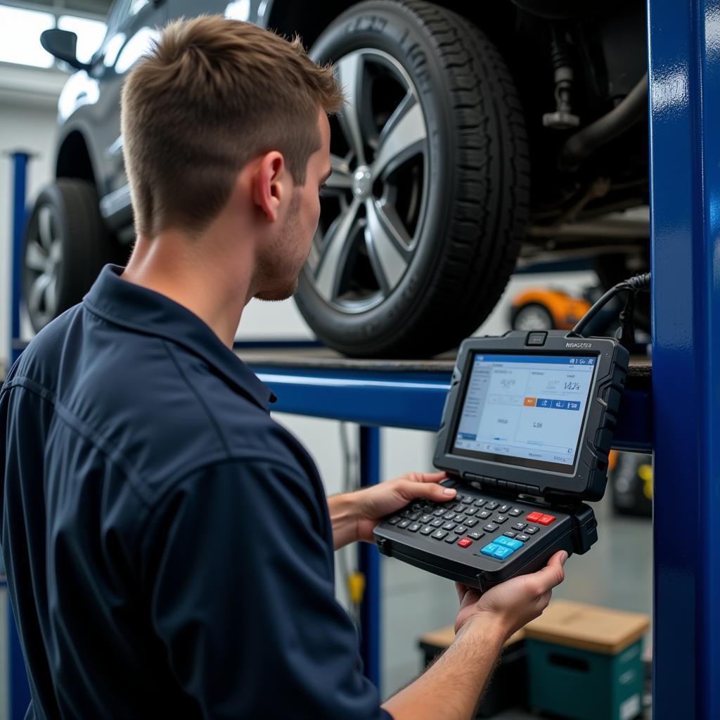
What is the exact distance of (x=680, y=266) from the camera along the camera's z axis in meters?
0.75

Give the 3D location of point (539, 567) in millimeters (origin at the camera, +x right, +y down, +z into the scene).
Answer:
(179, 206, 784)

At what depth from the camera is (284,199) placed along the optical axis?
28.3 inches

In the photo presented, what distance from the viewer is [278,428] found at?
24.0 inches

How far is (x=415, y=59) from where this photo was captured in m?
1.18

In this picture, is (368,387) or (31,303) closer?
(368,387)

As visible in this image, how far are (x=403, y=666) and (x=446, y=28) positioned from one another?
279 cm

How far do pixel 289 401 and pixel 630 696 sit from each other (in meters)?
2.09

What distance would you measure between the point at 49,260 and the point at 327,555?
225 centimetres

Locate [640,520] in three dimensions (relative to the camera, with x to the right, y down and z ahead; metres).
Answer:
(1.98, 1.13, 5.56)

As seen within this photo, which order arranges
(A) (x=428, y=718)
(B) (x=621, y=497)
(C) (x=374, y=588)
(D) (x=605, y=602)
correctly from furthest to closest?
1. (B) (x=621, y=497)
2. (D) (x=605, y=602)
3. (C) (x=374, y=588)
4. (A) (x=428, y=718)

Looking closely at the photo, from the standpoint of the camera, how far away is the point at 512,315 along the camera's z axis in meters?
5.57

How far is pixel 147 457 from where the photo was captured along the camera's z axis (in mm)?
558

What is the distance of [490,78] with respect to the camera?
1.17 meters

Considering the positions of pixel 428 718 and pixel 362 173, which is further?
pixel 362 173

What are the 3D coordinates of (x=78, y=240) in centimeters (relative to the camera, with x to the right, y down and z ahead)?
(-86, -37, 242)

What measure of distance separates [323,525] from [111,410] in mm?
193

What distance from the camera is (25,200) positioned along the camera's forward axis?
9.62 ft

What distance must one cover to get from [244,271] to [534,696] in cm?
263

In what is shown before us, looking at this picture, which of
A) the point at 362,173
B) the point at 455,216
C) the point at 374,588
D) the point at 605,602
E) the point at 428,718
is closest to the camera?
the point at 428,718

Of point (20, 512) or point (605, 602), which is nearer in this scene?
point (20, 512)

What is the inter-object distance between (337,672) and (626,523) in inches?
210

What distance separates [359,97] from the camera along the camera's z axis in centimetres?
132
